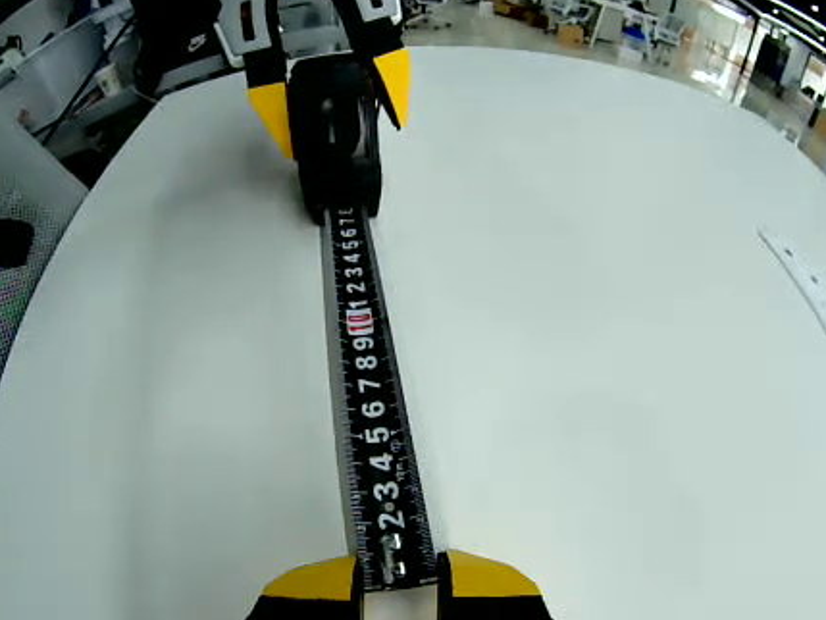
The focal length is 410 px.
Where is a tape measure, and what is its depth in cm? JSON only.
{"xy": [393, 547], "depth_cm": 11.4}
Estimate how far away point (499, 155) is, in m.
0.263
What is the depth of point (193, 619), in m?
0.111
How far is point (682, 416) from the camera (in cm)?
15.3
